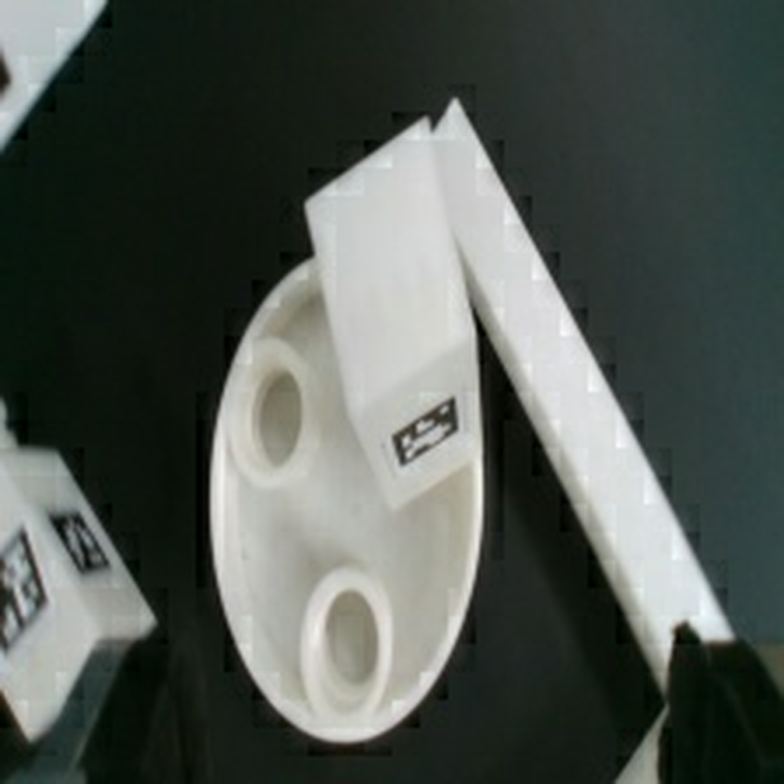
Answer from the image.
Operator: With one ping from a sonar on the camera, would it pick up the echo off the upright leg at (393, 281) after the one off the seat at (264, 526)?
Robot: no
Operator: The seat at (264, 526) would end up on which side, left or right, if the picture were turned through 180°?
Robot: right
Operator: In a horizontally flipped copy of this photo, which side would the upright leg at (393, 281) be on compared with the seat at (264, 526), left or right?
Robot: left
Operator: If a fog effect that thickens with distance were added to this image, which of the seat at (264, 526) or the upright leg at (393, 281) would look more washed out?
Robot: the seat
